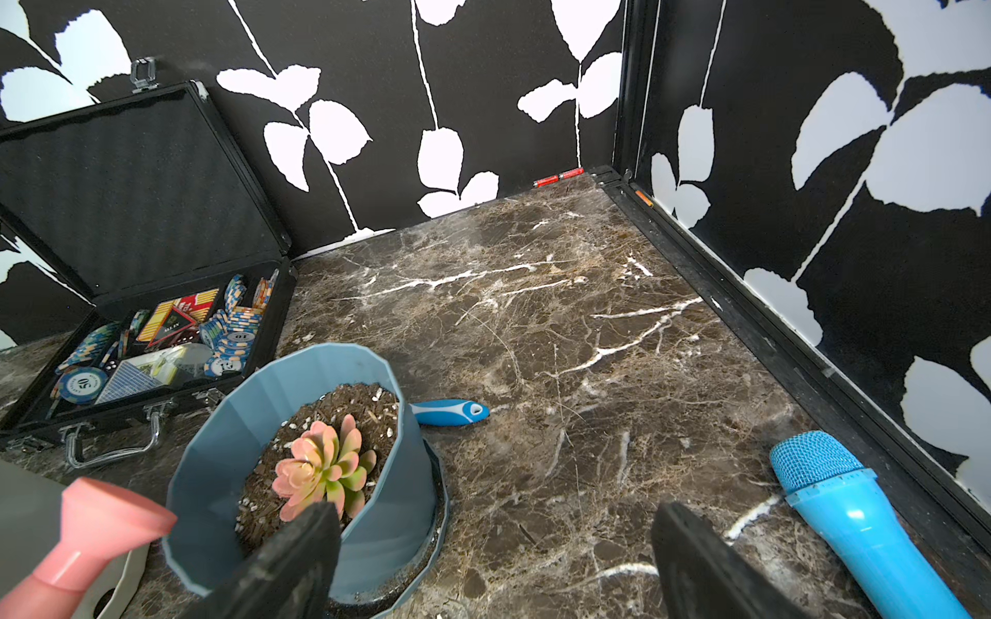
> Before grasping the blue microphone at column 847, row 509, should you move the gripper right? Yes or no?
yes
> How far across, left or right, is the pink rosette at column 321, row 467 from the jaws? Answer in a sentence.
The horizontal offset in the image from the tool tip to the pink rosette at column 321, row 467 is 4.1 inches left.
> how far forward must the claw go to be level with the blue microphone at column 847, row 509
Answer in a sentence.
Depth-wise, along the approach, the blue microphone at column 847, row 509 lies in front of the fingers by 3.0 inches.
> How far must I push the gripper forward so the fingertips line up with the pink rosette at column 321, row 467? Answer in a sentence.
Only counting the approach direction, the pink rosette at column 321, row 467 is forward of the fingertip plane by 3.5 inches.
